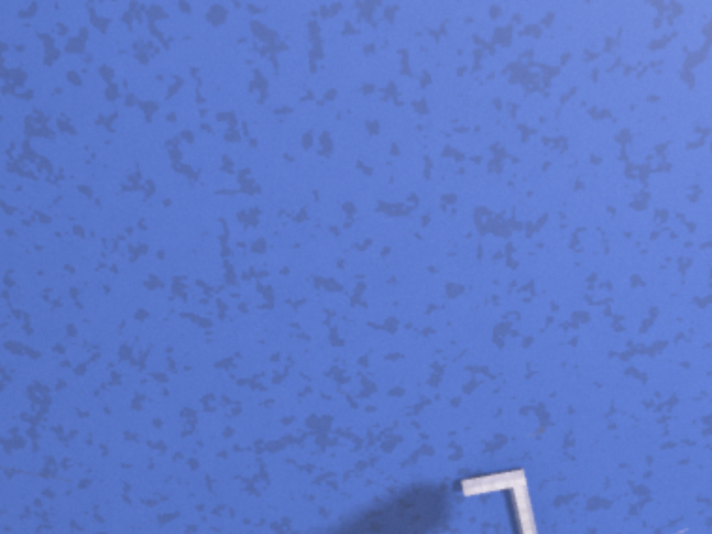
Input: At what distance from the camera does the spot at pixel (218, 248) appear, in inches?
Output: It's 6.4 in away.
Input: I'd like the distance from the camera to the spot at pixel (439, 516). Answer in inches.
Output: Estimated at 7.4 in.
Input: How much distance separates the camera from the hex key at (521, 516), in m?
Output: That's 0.183 m.
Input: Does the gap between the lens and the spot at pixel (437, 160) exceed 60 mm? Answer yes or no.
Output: yes
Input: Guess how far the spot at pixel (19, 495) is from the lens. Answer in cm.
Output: I'd say 18.9 cm.
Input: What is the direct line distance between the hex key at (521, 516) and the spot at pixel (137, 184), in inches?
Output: It comes to 4.1 in.
